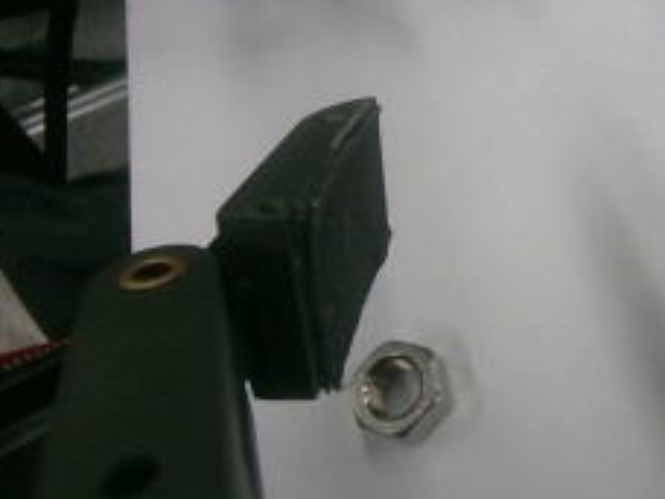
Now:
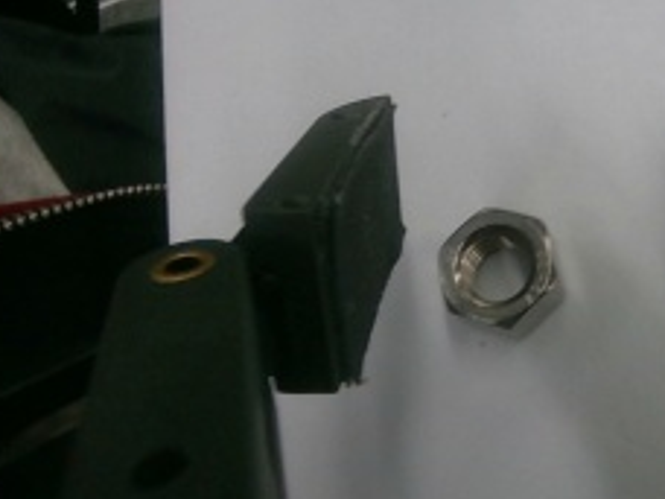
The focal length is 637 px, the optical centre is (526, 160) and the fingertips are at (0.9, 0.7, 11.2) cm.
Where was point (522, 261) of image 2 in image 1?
[417, 380]
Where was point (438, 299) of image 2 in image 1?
[352, 416]
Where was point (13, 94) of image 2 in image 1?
out of view
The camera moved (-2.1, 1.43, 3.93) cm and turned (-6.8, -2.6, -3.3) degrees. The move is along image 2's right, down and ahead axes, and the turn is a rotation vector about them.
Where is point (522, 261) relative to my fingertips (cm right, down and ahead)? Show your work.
Same point in image 1: (417, 380)
Lens distortion: small
With the camera's turn undone = (417, 380) rotated by (6.8, 2.6, 3.3) degrees = (440, 292)
Shift in x = 440 - 522 = -82 px
Pixels from centre = 440 - 526 = -86 px
Depth = (focal length * move right - pixels from centre * move ahead) / shift = (637 * (-2.1) - (-86) * 3.93) / (-82) = (-1337.7 - (-337.98)) / (-82) = -999.72 / (-82) = 12.2 cm
Right of the camera = (x - centre x) * depth / focal length = (522 - 526) * 12.2 / 637 = -0.1 cm
Down from the camera = (y - centre y) * depth / focal length = (261 - 160) * 12.2 / 637 = 1.9 cm
Offset = (right, down, depth) - fingertips = (-0.1, 1.9, 12.2) - (0.9, 0.7, 11.2) = (-1.0, 1.2, 1.0) cm
Would closing now pinch that exact spot? maybe
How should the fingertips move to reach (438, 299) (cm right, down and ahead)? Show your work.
Same point in image 1: (352, 416)
Lens distortion: small
With the camera's turn undone = (352, 416) rotated by (6.8, 2.6, 3.3) degrees = (377, 321)
Shift in x = 377 - 438 = -61 px
Pixels from centre = 377 - 526 = -149 px
Depth = (focal length * move right - pixels from centre * move ahead) / shift = (637 * (-2.1) - (-149) * 3.93) / (-61) = (-1337.7 - (-585.57)) / (-61) = -752.13 / (-61) = 12.3 cm
Right of the camera = (x - centre x) * depth / focal length = (438 - 526) * 12.3 / 637 = -1.7 cm
Down from the camera = (y - centre y) * depth / focal length = (299 - 160) * 12.3 / 637 = 2.7 cm
Offset = (right, down, depth) - fingertips = (-1.7, 2.7, 12.3) - (0.9, 0.7, 11.2) = (-2.6, 2.0, 1.1) cm
Would closing now pinch that exact spot? no
